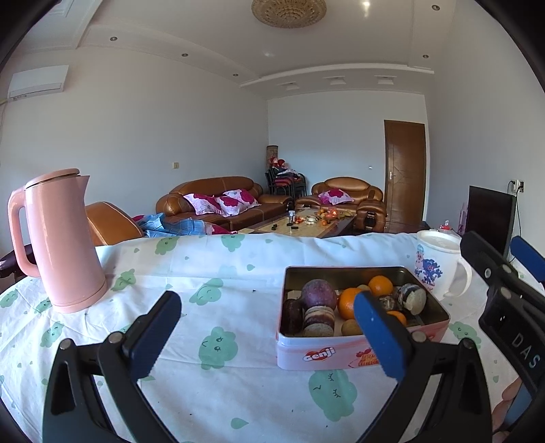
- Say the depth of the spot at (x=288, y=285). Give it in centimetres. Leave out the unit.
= 32.0
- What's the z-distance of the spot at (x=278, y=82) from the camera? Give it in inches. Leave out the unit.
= 133.0
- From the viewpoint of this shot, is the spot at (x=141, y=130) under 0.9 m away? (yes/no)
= no
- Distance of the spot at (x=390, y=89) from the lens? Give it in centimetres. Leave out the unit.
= 294.9
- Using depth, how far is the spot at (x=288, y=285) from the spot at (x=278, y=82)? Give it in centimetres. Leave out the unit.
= 435.8
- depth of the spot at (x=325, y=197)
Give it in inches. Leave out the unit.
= 136.1
